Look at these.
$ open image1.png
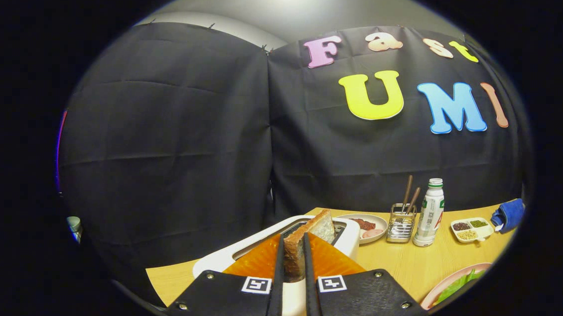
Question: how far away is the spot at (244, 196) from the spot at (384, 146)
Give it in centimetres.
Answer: The actual distance between the spot at (384, 146) and the spot at (244, 196) is close to 74.8 cm.

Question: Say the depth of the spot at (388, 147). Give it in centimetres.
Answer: The spot at (388, 147) appears at a camera distance of 61.2 cm.

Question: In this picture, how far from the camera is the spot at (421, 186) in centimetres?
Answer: The distance between the lens and the spot at (421, 186) is 49.9 cm.

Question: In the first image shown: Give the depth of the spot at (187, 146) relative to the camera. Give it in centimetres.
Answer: Judging by eye, the spot at (187, 146) is 65.2 cm from the camera.

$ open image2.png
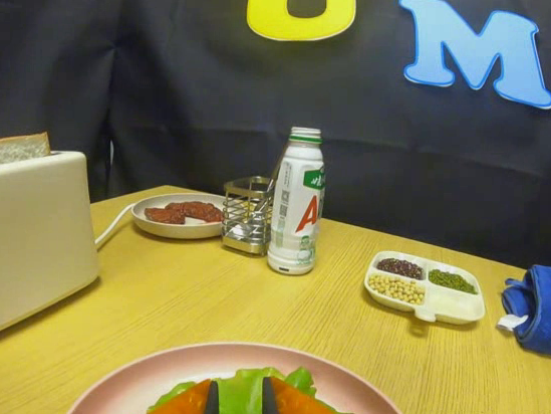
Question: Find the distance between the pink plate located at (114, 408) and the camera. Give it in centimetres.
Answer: The pink plate located at (114, 408) has a depth from the camera of 14.9 cm.

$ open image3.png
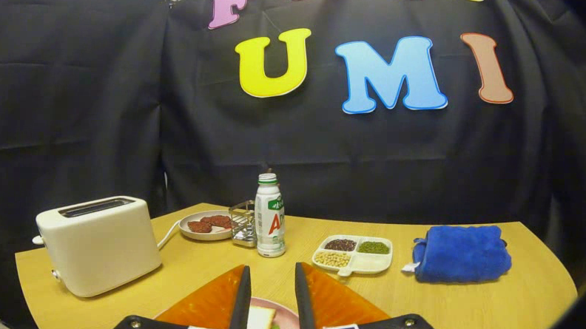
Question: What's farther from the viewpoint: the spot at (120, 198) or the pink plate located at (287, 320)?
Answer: From the camera's viewpoint, the farther of the spot at (120, 198) and the pink plate located at (287, 320) is the spot at (120, 198).

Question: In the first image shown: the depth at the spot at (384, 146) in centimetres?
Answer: The spot at (384, 146) sits 62.5 cm from the camera.

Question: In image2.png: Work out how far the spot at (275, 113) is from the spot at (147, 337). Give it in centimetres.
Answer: A straight line from the spot at (275, 113) to the spot at (147, 337) would be 65.6 cm long.

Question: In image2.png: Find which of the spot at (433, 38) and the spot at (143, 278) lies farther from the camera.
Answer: Between the spot at (433, 38) and the spot at (143, 278), the one lying at greater depth is the spot at (433, 38).

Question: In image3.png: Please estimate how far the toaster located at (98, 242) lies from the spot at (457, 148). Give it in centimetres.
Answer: Between the toaster located at (98, 242) and the spot at (457, 148), the distance is 93.3 cm.

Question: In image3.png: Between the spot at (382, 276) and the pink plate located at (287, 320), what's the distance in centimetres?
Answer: The segment joining the spot at (382, 276) and the pink plate located at (287, 320) has a length of 21.6 cm.

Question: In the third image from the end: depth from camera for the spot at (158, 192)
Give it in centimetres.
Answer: The distance from the camera to the spot at (158, 192) is 52.3 cm.

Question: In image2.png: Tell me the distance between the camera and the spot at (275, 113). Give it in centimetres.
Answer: Relative to the camera, the spot at (275, 113) sits at a depth of 76.7 cm.

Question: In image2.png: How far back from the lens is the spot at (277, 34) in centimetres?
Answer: The spot at (277, 34) has a depth from the camera of 72.0 cm.

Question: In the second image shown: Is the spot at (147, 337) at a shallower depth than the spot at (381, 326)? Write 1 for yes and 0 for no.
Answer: 1

